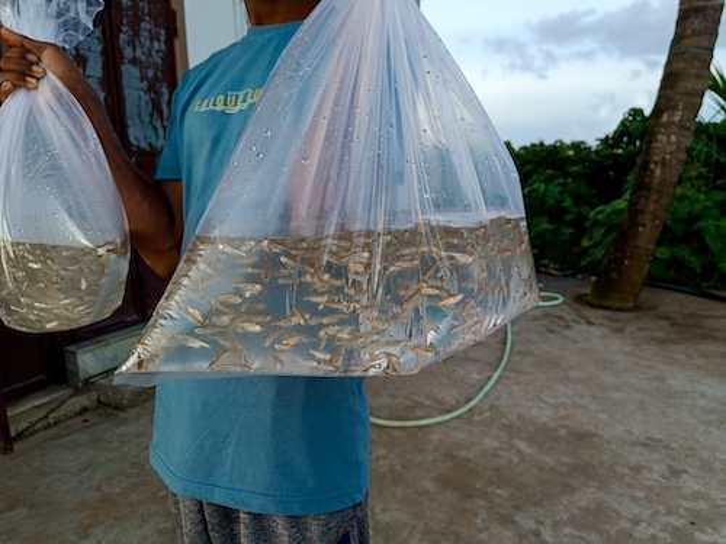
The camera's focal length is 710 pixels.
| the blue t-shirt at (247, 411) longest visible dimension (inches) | 25.2 |
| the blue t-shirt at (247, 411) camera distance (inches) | 38.4 |
